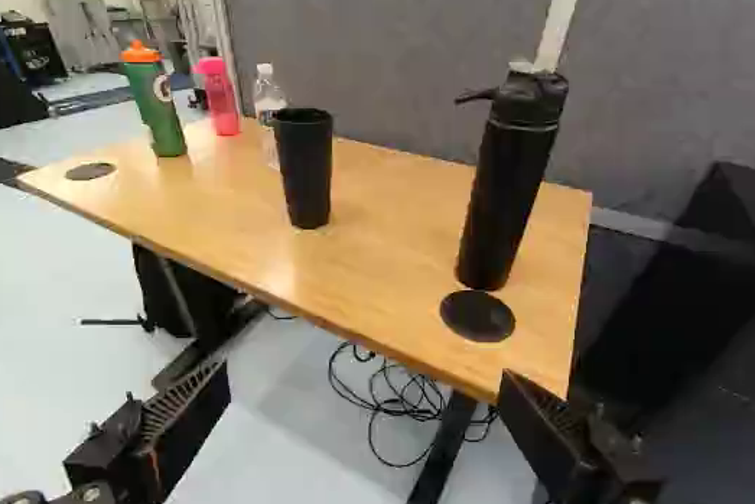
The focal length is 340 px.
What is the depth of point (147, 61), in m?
0.674
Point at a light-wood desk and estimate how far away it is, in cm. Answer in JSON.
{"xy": [234, 246], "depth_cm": 53.8}
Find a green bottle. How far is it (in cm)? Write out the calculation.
Location: (155, 106)
Endpoints: (137, 105), (170, 94)
Span in the image = √((170 − 137)² + (105 − 94)²) = 35 px
Physical span ≈ 7.0 cm
Distance = focal length × physical span / span in the image = 340 × 7.0 / 35 = 68.0 cm
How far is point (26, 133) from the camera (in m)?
3.097
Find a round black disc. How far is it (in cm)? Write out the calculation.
Location: (477, 315)
Endpoints: (441, 316), (514, 316)
Span in the image = 514 − 441 = 73 px
Physical span ≈ 9.4 cm
Distance = focal length × physical span / span in the image = 340 × 9.4 / 73 = 43.8 cm
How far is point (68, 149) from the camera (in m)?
2.791
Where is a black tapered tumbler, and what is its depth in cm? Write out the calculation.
Location: (303, 175)
Endpoints: (302, 109), (302, 228)
Span in the image = 228 − 109 = 119 px
Physical span ≈ 18.3 cm
Distance = focal length × physical span / span in the image = 340 × 18.3 / 119 = 52.3 cm
